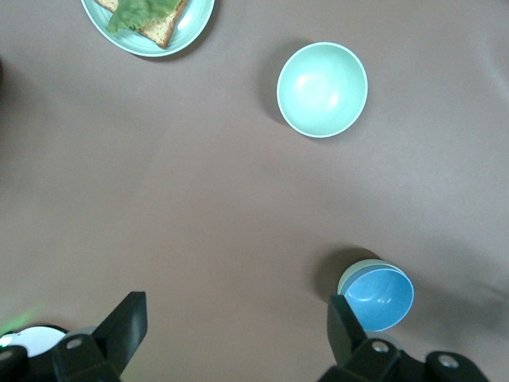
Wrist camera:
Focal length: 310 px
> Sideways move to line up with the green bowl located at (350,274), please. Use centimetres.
17.7 right
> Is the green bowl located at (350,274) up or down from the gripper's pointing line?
down
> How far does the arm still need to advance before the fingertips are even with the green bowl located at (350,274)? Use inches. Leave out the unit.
14.9
